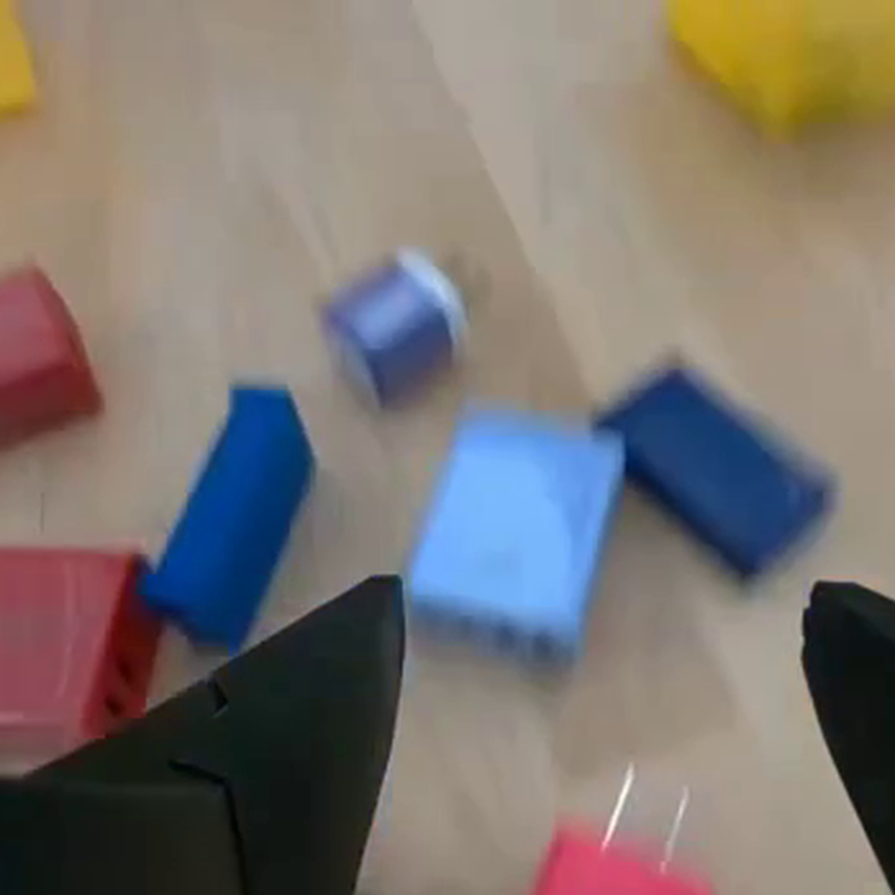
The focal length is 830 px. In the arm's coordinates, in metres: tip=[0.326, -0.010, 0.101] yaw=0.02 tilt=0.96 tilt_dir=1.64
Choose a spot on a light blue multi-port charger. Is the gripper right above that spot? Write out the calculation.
Light blue multi-port charger: pixel (506, 555)
Going straight down, the gripper lands at: (596, 790)
Error right in the image ≈ -0.019 m
Error up in the image ≈ 0.048 m
Image right, in the arm's axes = (cos(yaw), sin(yaw)) = (cos(0.02), sin(0.02)) = (1.000, 0.020)
Image up, in the arm's axes = (-sin(yaw), cos(yaw)) = (-0.020, 1.000)
Move = error right · image right + error up · image up = -0.019 · (1.000, 0.020) + 0.048 · (-0.020, 1.000) = (-0.020, 0.048) m
Target = tip + move = (0.326, -0.010) + (-0.020, 0.048) = (0.306, 0.038) m
Length of the move = √((-0.020)² + 0.048²) = 0.052 m
Lined up (within 0.02 m)? 0.052 ≥ 0.02, so no
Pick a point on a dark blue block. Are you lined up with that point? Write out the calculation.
Dark blue block: pixel (739, 488)
Going straight down, the gripper lands at: (596, 790)
Error right in the image ≈ 0.041 m
Error up in the image ≈ 0.071 m
Image right, in the arm's axes = (cos(yaw), sin(yaw)) = (cos(0.02), sin(0.02)) = (1.000, 0.020)
Image up, in the arm's axes = (-sin(yaw), cos(yaw)) = (-0.020, 1.000)
Move = error right · image right + error up · image up = 0.041 · (1.000, 0.020) + 0.071 · (-0.020, 1.000) = (0.040, 0.072) m
Target = tip + move = (0.326, -0.010) + (0.040, 0.072) = (0.366, 0.062) m
Length of the move = √(0.040² + 0.072²) = 0.082 m
Lined up (within 0.02 m)? 0.082 ≥ 0.02, so no
